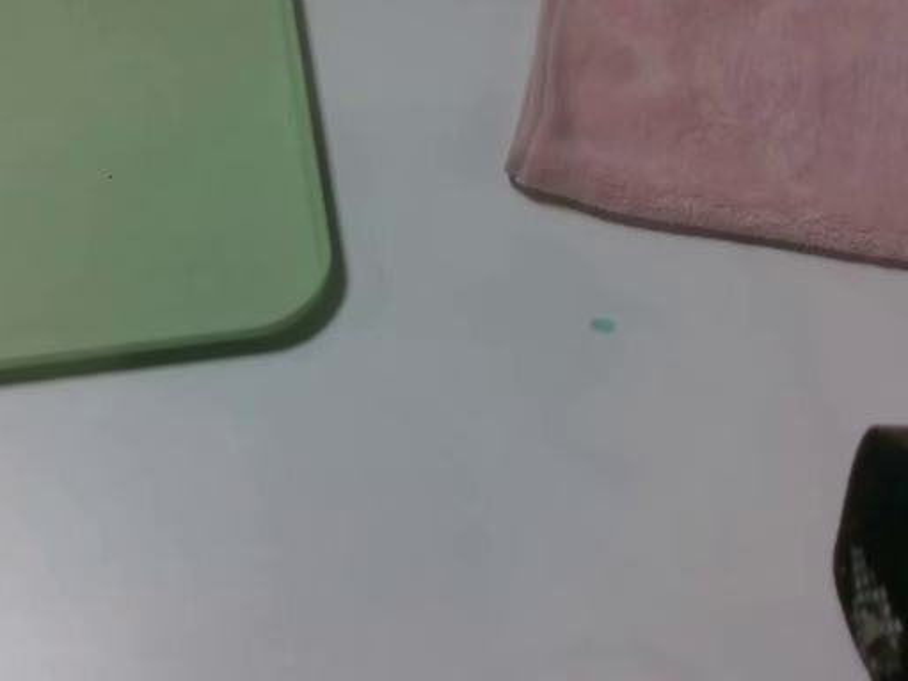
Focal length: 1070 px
Operator: How far is it, along the gripper's heading, from the fingertips to the towel at (720, 84), in centimetres? Digits only.
Robot: 34.3
Operator: Does the towel at (720, 84) lie left or right of the jaws?
Robot: right
